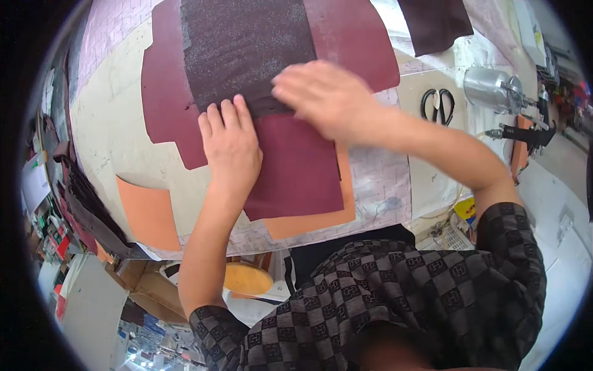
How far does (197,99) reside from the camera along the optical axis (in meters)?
0.29

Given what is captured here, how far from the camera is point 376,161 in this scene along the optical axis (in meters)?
0.38

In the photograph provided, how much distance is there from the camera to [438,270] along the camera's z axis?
0.540 feet

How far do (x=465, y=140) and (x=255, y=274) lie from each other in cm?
87.3

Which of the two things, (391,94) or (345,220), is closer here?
(391,94)

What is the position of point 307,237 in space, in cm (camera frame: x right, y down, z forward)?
(2.7, 13.1, 46.9)

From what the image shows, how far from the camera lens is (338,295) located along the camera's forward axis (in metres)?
0.23

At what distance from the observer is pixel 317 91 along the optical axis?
0.727ft

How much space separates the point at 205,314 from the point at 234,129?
0.962 feet

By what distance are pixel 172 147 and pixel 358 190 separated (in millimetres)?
421

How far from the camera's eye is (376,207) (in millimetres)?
432

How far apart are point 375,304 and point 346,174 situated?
26.8 centimetres

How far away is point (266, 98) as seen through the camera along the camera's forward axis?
0.987 ft

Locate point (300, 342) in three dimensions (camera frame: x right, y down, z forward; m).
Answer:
(-0.001, 0.196, 0.179)

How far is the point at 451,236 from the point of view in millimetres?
1474

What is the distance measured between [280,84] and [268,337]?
0.34m

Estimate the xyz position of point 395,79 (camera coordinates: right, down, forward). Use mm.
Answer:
(183, -203, 283)

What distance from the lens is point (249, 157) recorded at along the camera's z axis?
0.915 feet

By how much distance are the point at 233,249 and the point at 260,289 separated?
49.9 centimetres
